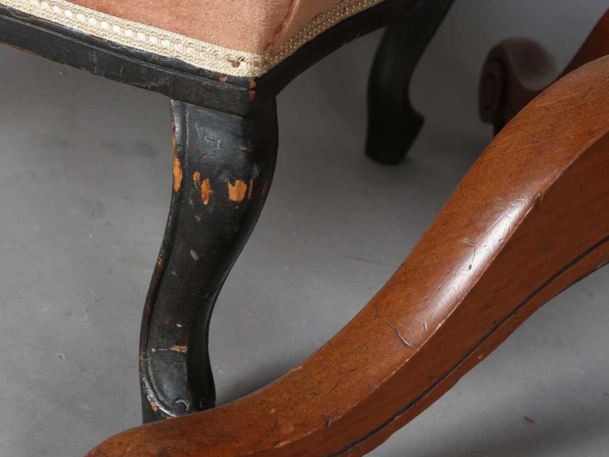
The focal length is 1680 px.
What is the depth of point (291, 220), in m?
1.67
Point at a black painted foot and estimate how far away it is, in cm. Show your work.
Position in the image: (200, 248)
Opposite edges: (160, 418), (232, 115)
Span in pixels = sqrt((232 - 160)^2 + (418 - 115)^2) = 311 px
Real span: about 21.4 cm
Depth = focal length * real span / span in pixels = 1680 * 21.4 / 311 = 115.6 cm
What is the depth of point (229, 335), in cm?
146.7
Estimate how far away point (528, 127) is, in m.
1.13
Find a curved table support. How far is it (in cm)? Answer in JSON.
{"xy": [434, 300], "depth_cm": 111.1}
